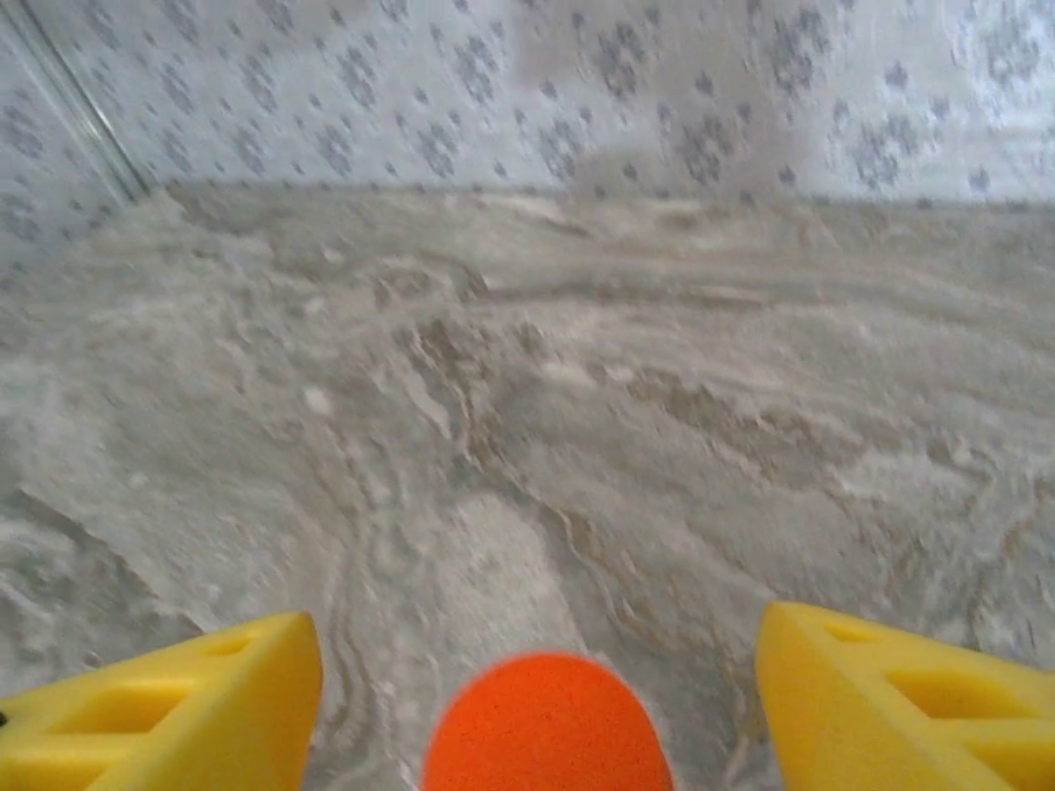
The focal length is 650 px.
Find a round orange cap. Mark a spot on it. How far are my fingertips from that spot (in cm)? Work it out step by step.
Where the fingertips would meet: pixel (537, 639), depth ≈ 9.3 cm
Round orange cap: pixel (548, 720), depth ≈ 13.5 cm
Forward = object depth − fingertip depth = 13.5 − 9.3 = 4.2 cm
Right of the fingertips ≈ 0.3 cm
Down from the fingertips ≈ 3.3 cm
Total distance = √(forward² + right² + down²) = √(4.2² + 0.3² + 3.3²) = 5.3 cm
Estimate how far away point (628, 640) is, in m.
0.257
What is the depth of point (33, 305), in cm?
57.6
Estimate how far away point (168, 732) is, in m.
0.061
